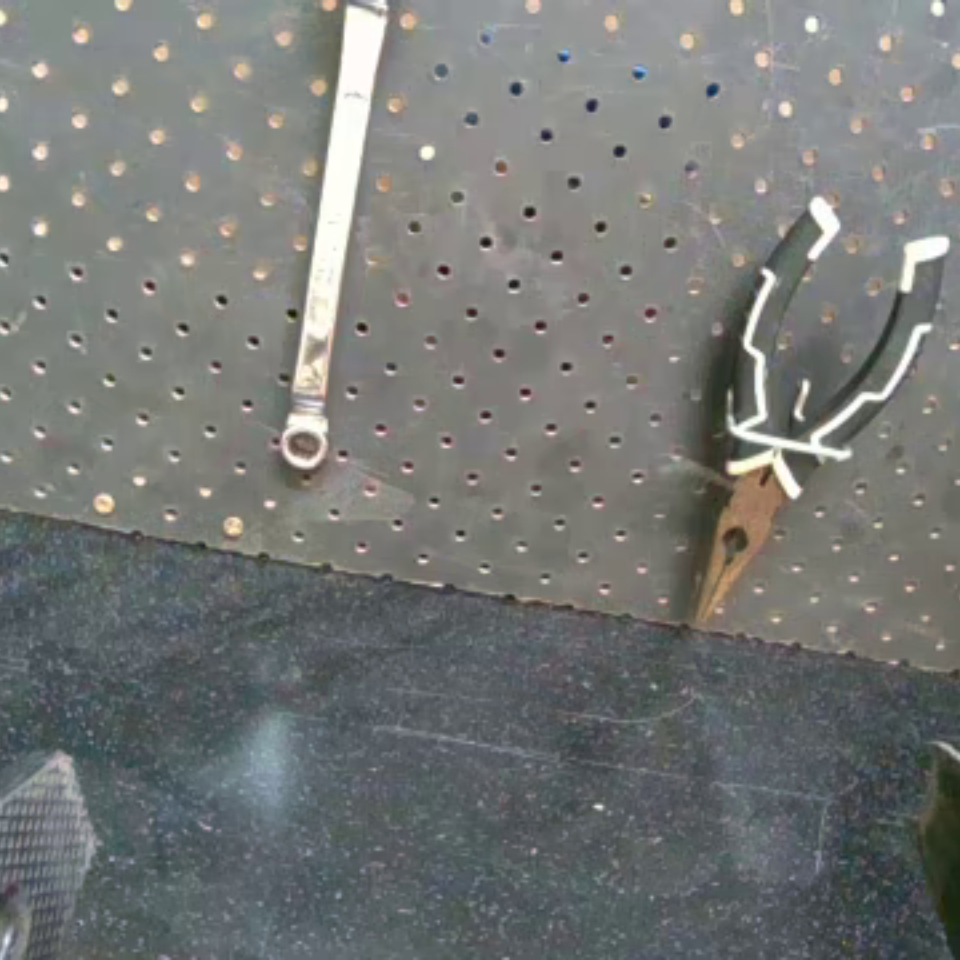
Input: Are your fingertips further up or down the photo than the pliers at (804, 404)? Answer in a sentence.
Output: The fingertips are further down in the photo.
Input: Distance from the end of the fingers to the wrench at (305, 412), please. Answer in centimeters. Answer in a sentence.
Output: The separation between the fingertips and the wrench at (305, 412) measures 25.0 cm.
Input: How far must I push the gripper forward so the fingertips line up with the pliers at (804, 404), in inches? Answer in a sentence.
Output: In the pointing direction, the distance still to close between the jaws and the pliers at (804, 404) is 9.7 in.
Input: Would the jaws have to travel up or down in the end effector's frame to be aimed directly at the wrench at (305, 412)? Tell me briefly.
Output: It's down in the gripper's frame.
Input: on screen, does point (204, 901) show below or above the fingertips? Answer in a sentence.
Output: In the photo, point (204, 901) is below the fingertips.
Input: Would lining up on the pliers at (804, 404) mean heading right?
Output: yes
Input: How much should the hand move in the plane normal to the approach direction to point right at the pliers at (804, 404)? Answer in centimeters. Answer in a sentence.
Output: It's 10.8 cm right and 4.7 cm down in the gripper's frame.
